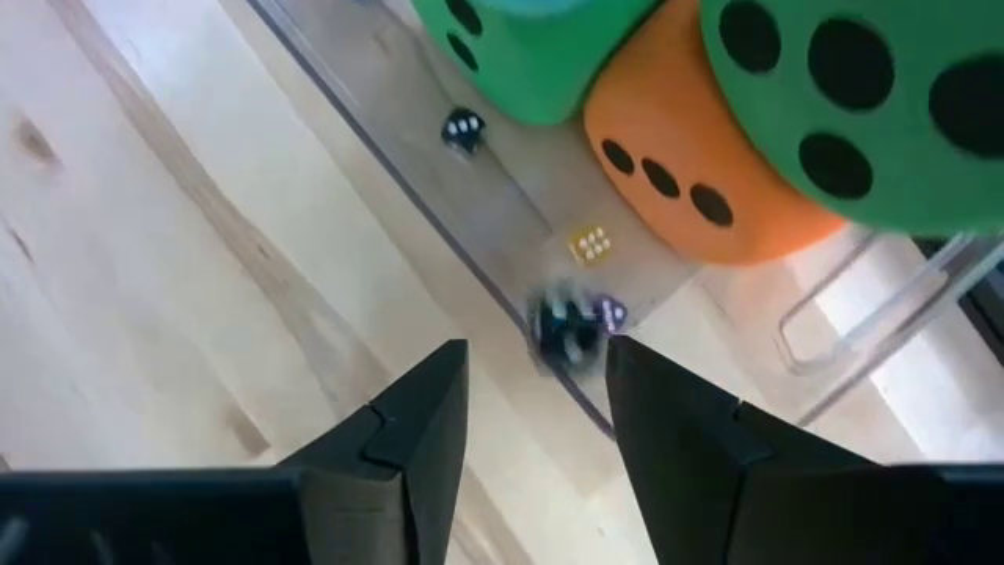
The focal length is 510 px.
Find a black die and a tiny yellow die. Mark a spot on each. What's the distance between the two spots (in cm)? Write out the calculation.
Black die: at (465, 124), depth ~ 20.5 cm
Tiny yellow die: at (590, 242), depth ~ 21.5 cm
Offset across the image ~ 6.9 cm
Depth offset = 21.5 - 20.5 = 1.0 cm
Total distance = sqrt(offset across the image**2 + depth offset**2) = sqrt(6.9**2 + 1.0**2) = 7.0 cm
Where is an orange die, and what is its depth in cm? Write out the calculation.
Position in the image: (692, 174)
Edge pixels: (624, 45), (766, 260)
Apparent size = sqrt((766 - 624)**2 + (260 - 45)**2) = 258 px
True size ~ 7.8 cm
Distance from the camera = focal length * true size / apparent size = 510 * 7.8 / 258 = 15.4 cm
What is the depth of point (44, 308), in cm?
20.2
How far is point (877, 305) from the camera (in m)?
0.222
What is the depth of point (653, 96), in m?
0.148
